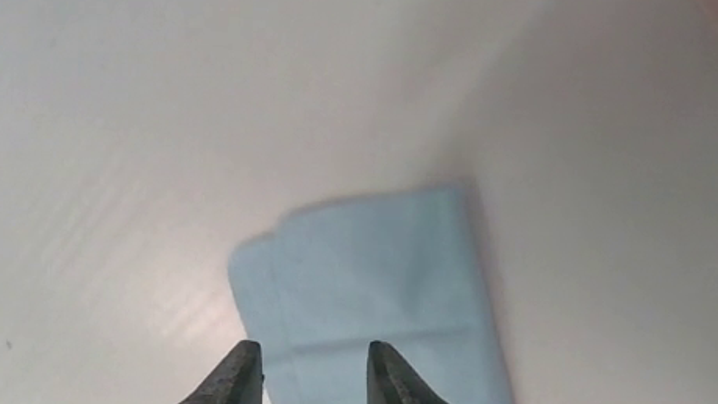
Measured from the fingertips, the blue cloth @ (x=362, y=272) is 5 cm away.
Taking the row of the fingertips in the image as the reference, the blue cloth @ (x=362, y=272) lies above it.
